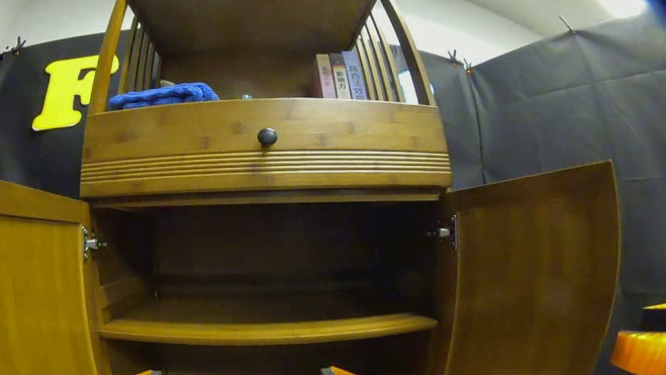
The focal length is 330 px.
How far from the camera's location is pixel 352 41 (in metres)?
0.88

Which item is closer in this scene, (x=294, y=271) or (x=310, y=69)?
(x=294, y=271)

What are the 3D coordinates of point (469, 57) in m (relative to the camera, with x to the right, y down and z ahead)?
(0.723, -0.730, 1.395)

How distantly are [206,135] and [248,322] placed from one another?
347 mm

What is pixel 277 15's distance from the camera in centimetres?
72.4

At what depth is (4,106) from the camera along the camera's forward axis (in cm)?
63.2

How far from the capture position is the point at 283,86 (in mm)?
895

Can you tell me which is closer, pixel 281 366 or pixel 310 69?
pixel 281 366

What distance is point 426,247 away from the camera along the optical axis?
53.5cm

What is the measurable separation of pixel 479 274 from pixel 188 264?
686 millimetres

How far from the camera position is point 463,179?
1.22m

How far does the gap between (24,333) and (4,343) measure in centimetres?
4.0

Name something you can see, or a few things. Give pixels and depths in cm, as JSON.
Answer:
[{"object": "blue cloth", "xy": [163, 95], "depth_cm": 46.8}, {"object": "wooden shoe cabinet", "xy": [263, 158], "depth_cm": 43.9}, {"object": "bare shelf", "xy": [268, 325], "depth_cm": 46.3}]

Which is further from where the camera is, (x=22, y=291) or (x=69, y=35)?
(x=69, y=35)

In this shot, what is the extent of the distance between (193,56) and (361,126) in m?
0.68

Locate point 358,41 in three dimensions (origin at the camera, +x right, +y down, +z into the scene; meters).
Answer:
(0.099, -0.469, 0.846)

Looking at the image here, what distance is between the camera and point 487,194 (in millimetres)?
386

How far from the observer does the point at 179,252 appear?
75.2 centimetres
